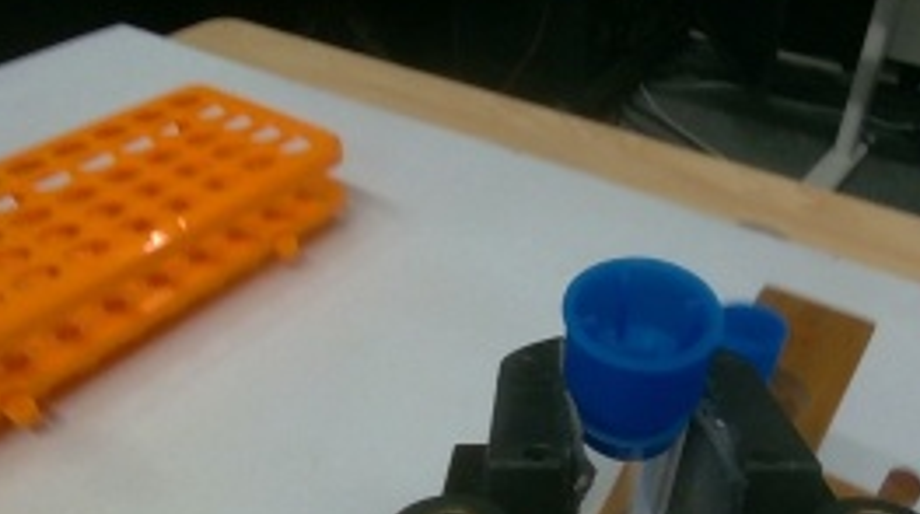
If the gripper fingers can only open to 1 inch, is the blue cap at (641, 309) narrow enough to fit between them? Yes
Should the blue cap at (641, 309) be moved right or left so that it lands in the horizontal middle of the photo? Left
